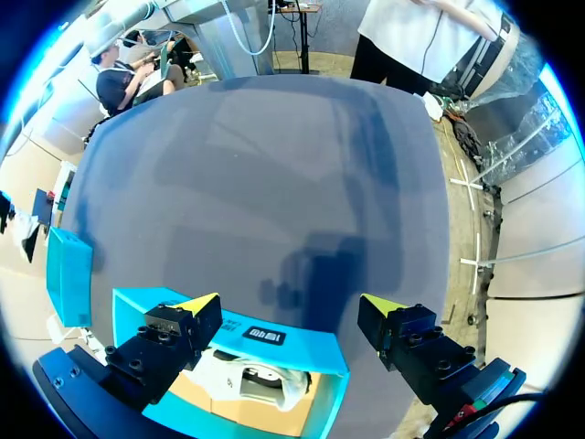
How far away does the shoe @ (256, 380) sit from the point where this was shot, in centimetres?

That's 23.6 cm.

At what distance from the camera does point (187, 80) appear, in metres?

It's about 1.660 m away.

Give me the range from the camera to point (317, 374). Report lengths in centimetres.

Maybe 26.9 cm.

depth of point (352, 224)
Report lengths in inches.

Somewhere near 13.3 in.

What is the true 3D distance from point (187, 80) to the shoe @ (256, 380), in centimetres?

My estimate is 279.1 cm.

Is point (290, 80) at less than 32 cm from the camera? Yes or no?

no

